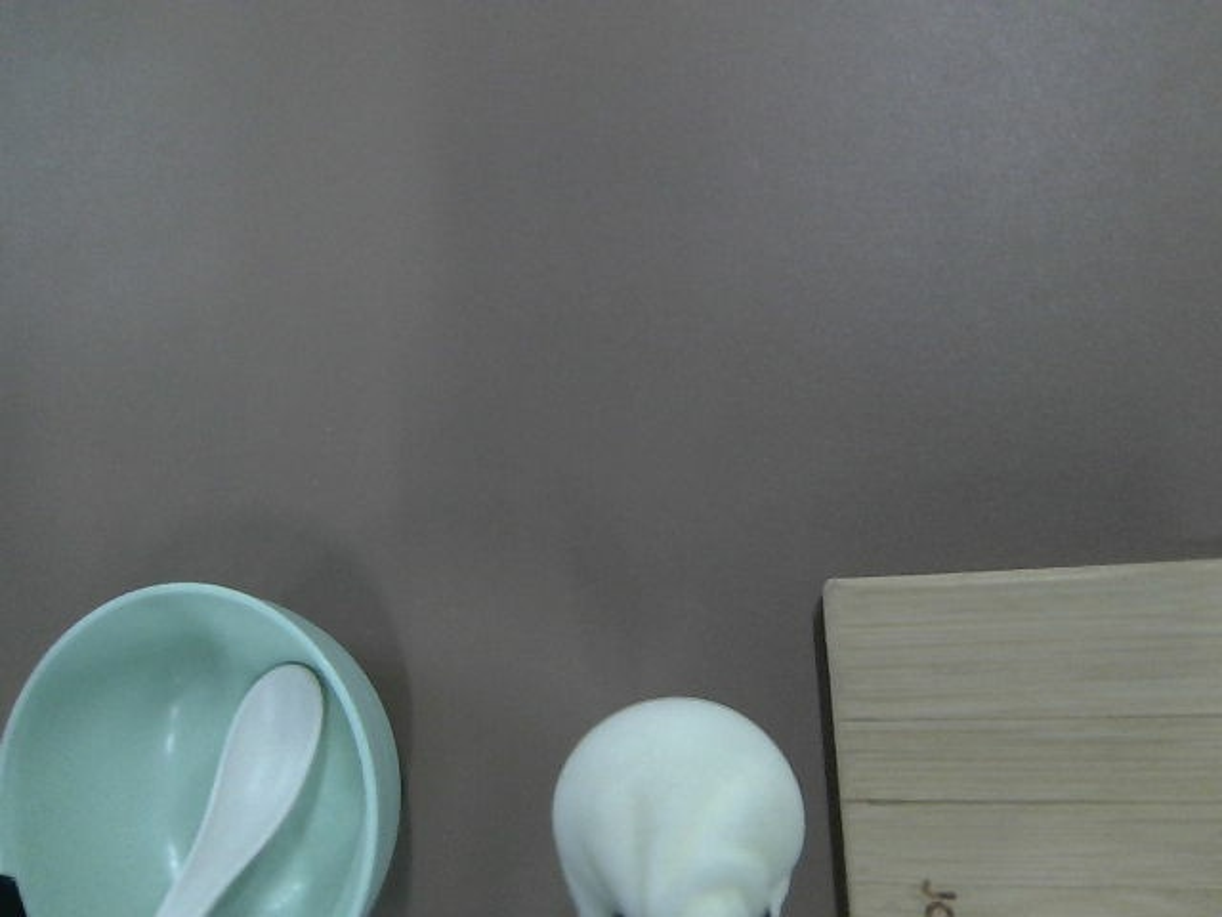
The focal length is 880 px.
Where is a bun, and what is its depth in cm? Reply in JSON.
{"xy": [678, 801], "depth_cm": 14.2}
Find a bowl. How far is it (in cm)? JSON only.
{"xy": [104, 669], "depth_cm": 29.6}
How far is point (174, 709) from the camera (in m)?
0.317
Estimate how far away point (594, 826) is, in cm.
14.6
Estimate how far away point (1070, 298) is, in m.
0.280
